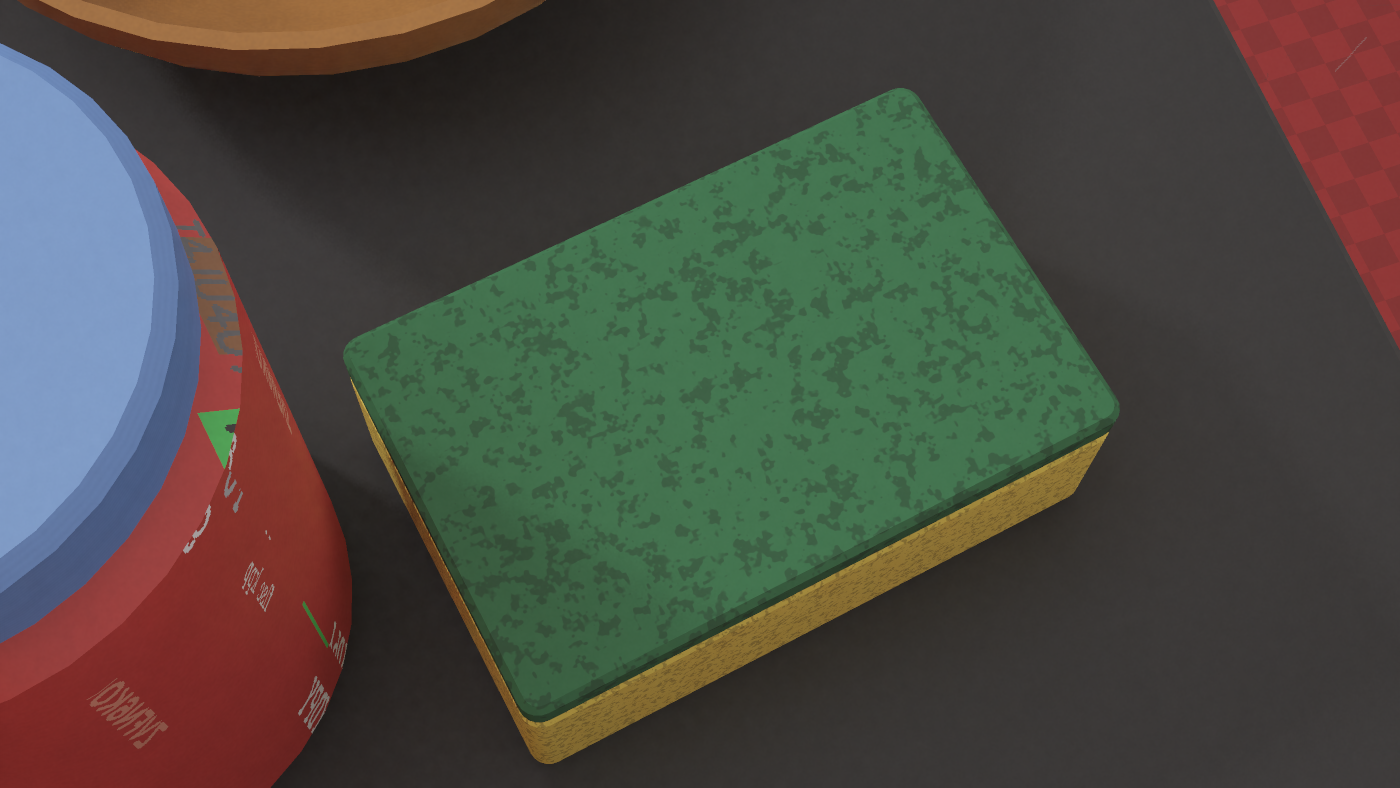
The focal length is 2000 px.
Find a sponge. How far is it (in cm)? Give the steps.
Position in the image: (728, 418)
Edges: (434, 561), (1026, 262)
Apparent size = √((1026 − 434)² + (561 − 262)²) = 663 px
Physical size ≈ 9.6 cm
Depth = focal length × physical size ÷ apparent size = 2000 × 9.6 ÷ 663 = 29.0 cm
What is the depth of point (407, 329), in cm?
28.6
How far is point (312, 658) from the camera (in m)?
0.28
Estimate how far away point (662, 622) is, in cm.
27.1
